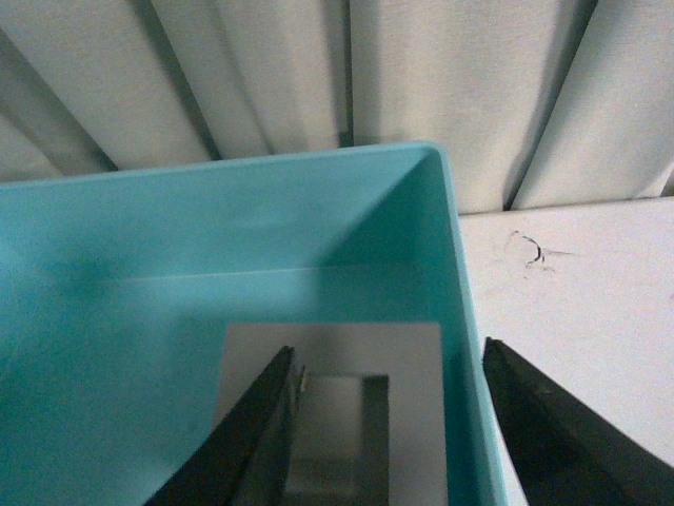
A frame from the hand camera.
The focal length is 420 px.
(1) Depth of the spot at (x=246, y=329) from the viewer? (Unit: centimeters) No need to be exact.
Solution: 20 cm or so.
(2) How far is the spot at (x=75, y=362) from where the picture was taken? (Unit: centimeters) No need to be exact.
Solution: Depth: 30 cm.
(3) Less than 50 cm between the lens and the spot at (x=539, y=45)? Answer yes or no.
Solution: Yes.
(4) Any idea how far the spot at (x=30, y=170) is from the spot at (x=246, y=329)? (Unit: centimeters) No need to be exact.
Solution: About 20 cm.
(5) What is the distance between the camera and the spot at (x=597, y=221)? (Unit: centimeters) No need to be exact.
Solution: The spot at (x=597, y=221) sits about 30 cm away.
